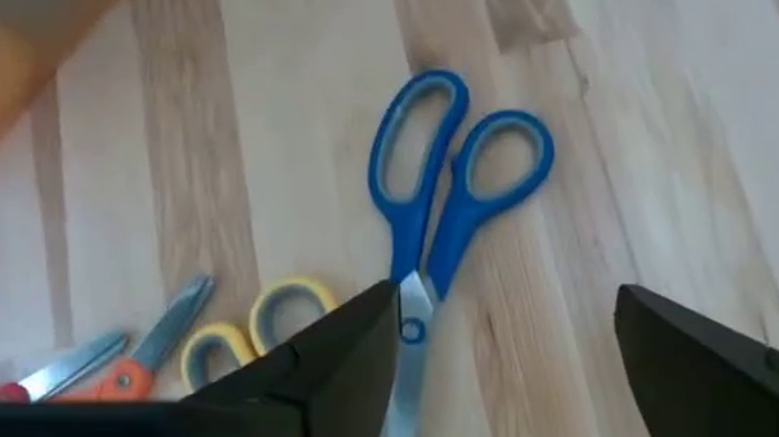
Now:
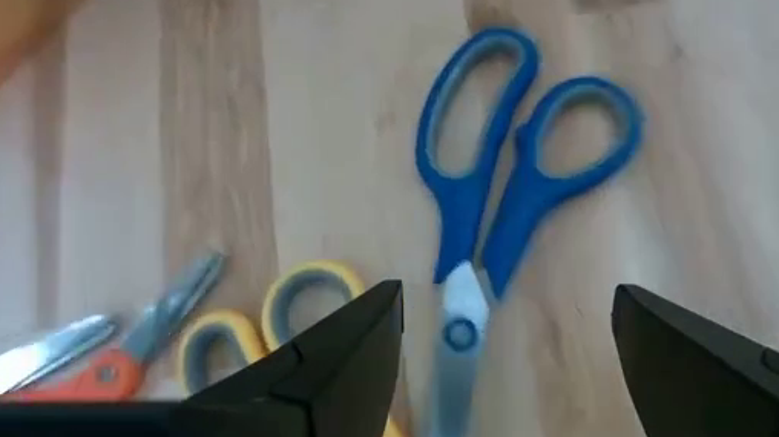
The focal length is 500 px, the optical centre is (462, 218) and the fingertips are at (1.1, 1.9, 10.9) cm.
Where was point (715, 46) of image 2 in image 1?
[615, 77]
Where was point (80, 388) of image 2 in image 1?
[103, 392]
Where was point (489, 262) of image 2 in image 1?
[433, 271]
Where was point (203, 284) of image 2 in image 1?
[197, 301]
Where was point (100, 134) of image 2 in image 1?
[96, 180]
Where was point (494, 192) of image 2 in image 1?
[434, 212]
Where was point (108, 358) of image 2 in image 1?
[123, 367]
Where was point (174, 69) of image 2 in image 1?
[156, 118]
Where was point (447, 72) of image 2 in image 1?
[391, 113]
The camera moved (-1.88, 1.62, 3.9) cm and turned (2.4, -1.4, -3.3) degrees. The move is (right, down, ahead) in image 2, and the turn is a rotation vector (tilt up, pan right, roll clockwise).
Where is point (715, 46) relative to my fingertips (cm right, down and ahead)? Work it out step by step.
Match in image 1: (615, 77)
Lens distortion: small
With the camera's turn undone = (615, 77) rotated by (-2.4, 1.4, 3.3) degrees = (634, 108)
Parallax in x = 634 − 715 = -81 px
Pixels from centre = 634 − 462 = 172 px
Depth = (focal length × move right − pixels from centre × move ahead) / parallax = (500 × (-1.88) − 172 × 3.9) / (-81) = (-940 − 670.8) / (-81) = -1610.8 / (-81) = 19.9 cm
Right of the camera = (x − centre x) × depth / focal length = (715 − 462) × 19.9 / 500 = 10.1 cm
Down from the camera = (y − centre y) × depth / focal length = (46 − 218) × 19.9 / 500 = -6.8 cm
Offset = (right, down, depth) − fingertips = (10.1, -6.8, 19.9) − (1.1, 1.9, 10.9) = (9.0, -8.7, 9.0) cm
Would closing now pinch that exact spot? no
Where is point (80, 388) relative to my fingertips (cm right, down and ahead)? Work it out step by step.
Match in image 1: (103, 392)
Lens distortion: small
With the camera's turn undone = (103, 392) rotated by (-2.4, 1.4, 3.3) degrees = (106, 392)
Parallax in x = 106 − 80 = 26 px
Pixels from centre = 106 − 462 = -356 px
Depth = (focal length × move right − pixels from centre × move ahead) / parallax = (500 × (-1.88) − (-356) × 3.9) / 26 = (-940 − (-1388.4)) / 26 = 448.4 / 26 = 17.2 cm
Right of the camera ≈ -13.3 cm
Down from the camera ≈ 6.0 cm
Offset = (right, down, depth) − fingertips = (-13.3, 6.0, 17.2) − (1.1, 1.9, 10.9) = (-14.4, 4.1, 6.3) cm
Would closing now pinch that exact spot? no
